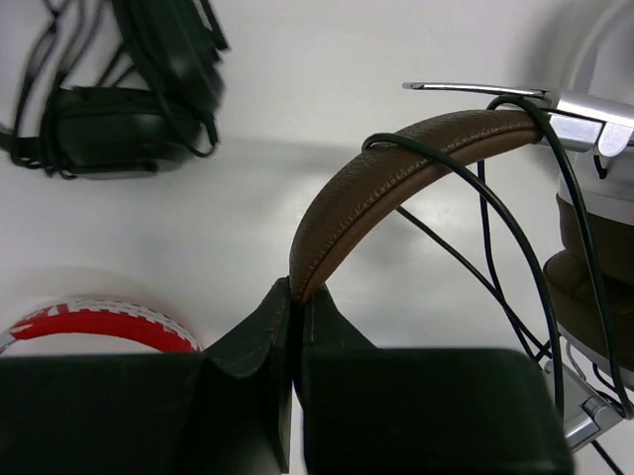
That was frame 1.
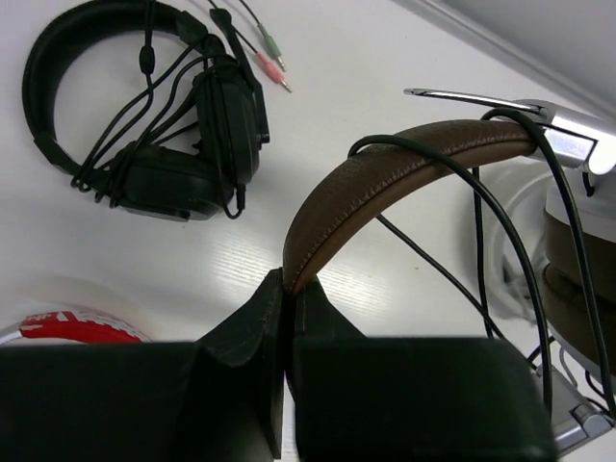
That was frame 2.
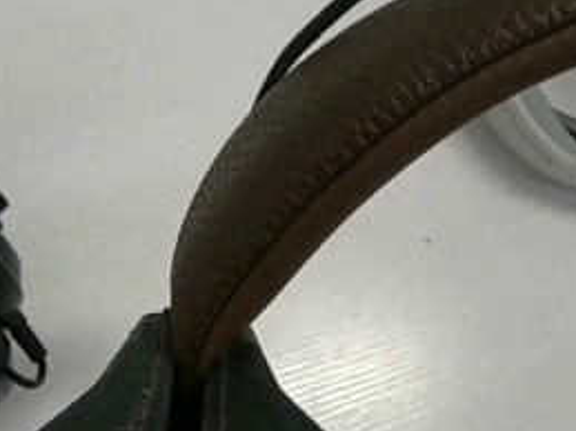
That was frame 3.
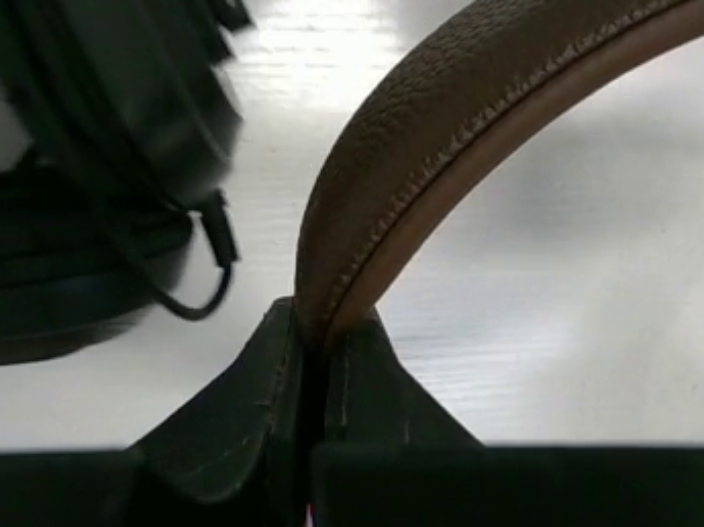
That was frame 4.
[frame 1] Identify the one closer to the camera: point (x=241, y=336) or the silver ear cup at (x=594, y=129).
point (x=241, y=336)
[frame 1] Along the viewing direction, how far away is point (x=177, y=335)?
Close to 0.268 m.
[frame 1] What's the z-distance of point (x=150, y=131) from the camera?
I'd estimate 0.218 m.
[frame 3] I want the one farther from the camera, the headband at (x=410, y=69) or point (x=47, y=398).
Point (x=47, y=398) is the farther one.
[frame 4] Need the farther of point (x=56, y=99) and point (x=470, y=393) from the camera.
I'd go with point (x=470, y=393).
